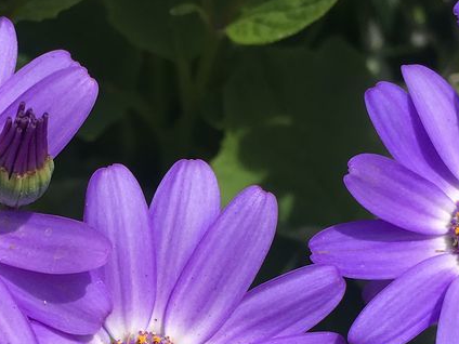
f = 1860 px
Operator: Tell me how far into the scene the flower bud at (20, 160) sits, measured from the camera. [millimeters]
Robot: 201 mm
